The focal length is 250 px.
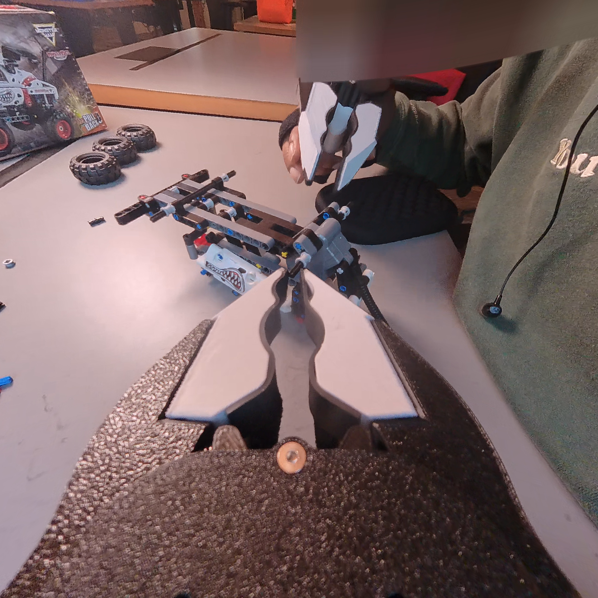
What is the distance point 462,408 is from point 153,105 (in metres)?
0.736

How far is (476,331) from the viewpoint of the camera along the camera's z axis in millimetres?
222

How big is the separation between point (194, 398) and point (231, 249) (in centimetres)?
14.2

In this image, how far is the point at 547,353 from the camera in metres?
0.180

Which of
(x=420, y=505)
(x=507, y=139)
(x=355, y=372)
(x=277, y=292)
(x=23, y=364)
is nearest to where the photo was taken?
(x=420, y=505)

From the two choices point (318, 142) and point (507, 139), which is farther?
point (507, 139)

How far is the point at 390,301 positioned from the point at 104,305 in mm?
263

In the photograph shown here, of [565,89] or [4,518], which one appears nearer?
[4,518]

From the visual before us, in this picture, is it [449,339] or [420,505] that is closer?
[420,505]

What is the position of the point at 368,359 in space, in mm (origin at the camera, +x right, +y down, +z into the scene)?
(22, 19, 80)

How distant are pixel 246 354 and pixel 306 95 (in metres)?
0.240

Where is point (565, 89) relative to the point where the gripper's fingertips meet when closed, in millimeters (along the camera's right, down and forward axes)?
(207, -148, 42)

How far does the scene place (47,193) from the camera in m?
0.321

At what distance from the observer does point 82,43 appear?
91.78 inches

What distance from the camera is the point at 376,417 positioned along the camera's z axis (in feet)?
0.210

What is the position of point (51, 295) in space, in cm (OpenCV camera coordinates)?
(-22.1, -0.3, 22.4)

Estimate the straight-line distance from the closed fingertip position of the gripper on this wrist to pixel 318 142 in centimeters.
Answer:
12.9

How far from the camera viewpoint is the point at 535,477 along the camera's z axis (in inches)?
6.32

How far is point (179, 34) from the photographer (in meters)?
1.058

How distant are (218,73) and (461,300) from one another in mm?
813

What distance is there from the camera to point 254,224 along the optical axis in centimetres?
18.4

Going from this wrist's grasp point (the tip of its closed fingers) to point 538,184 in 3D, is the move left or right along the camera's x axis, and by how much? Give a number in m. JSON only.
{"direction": "right", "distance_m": 0.183}

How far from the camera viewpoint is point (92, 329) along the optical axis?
0.675 feet

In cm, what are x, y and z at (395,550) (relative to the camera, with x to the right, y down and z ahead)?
(1.6, 4.1, 4.1)

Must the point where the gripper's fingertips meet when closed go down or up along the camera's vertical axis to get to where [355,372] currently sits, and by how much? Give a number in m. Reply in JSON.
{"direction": "down", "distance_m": 0.037}

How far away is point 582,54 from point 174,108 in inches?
24.99

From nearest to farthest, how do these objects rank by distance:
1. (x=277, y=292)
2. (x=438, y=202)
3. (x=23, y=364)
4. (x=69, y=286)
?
(x=277, y=292) < (x=23, y=364) < (x=69, y=286) < (x=438, y=202)
